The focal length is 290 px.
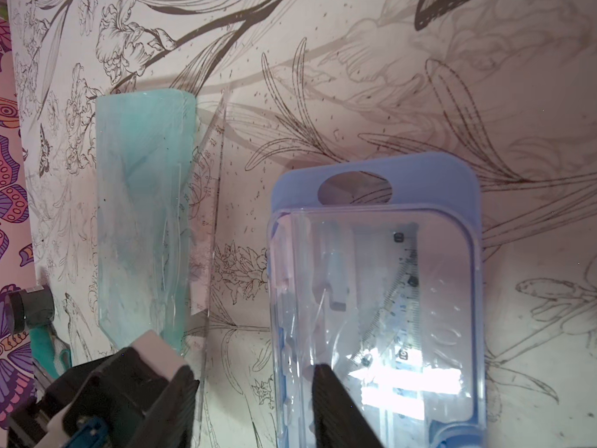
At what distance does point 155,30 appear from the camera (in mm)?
246

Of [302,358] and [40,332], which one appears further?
[40,332]

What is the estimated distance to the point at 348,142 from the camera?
0.551ft

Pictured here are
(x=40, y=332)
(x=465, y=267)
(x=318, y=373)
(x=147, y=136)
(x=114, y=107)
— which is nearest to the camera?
(x=318, y=373)

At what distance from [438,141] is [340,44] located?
0.235ft

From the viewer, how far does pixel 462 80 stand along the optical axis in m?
0.139

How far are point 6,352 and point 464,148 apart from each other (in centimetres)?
87.1

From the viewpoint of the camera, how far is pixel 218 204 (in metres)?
0.224

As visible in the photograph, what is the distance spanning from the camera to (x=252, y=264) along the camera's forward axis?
0.212 metres

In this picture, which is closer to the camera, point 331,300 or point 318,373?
point 318,373

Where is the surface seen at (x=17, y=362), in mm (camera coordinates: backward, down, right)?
(-568, 292, -628)

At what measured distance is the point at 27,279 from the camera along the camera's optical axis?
1.899ft

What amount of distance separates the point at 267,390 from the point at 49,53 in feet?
1.740

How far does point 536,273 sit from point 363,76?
0.368 ft

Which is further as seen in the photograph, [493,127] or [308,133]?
[308,133]

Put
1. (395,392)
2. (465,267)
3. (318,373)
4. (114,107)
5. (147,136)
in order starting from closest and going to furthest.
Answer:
(318,373) → (465,267) → (395,392) → (147,136) → (114,107)

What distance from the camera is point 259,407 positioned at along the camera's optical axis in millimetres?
222

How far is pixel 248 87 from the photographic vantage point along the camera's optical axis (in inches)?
7.79

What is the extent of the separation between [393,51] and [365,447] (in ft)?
0.502

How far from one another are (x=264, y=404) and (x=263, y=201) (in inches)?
5.56

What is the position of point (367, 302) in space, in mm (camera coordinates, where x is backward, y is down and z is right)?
(-157, 37, 33)

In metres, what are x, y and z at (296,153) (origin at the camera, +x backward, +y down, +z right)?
(-0.185, -0.042, -0.003)

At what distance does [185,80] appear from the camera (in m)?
0.231
